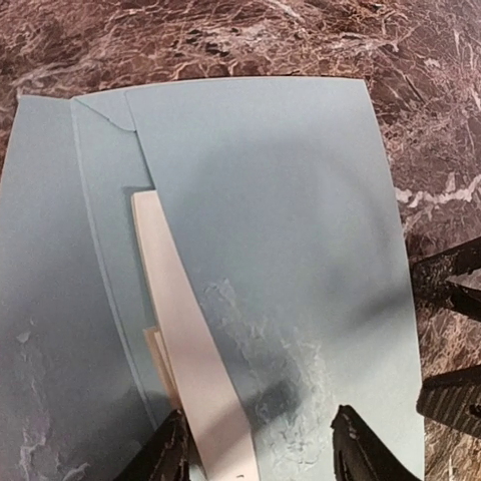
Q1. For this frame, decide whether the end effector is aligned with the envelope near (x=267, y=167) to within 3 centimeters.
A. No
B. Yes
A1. A

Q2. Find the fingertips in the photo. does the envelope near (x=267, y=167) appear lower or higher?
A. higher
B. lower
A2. A

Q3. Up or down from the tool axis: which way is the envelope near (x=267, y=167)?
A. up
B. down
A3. A

